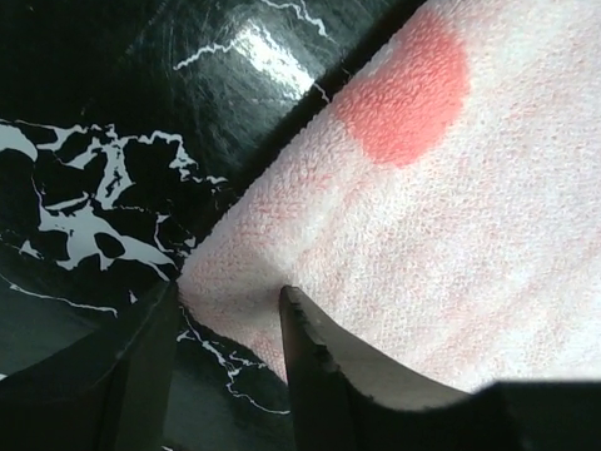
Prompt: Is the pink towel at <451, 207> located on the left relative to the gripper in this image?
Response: No.

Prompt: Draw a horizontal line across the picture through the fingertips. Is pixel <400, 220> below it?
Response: No.

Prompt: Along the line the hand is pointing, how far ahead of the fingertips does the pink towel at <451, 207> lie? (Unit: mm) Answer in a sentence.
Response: Along the tool axis, the pink towel at <451, 207> sits beyond the tool tip by 18 mm.

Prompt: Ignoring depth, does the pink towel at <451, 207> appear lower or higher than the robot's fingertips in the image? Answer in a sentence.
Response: The pink towel at <451, 207> is higher in the image.

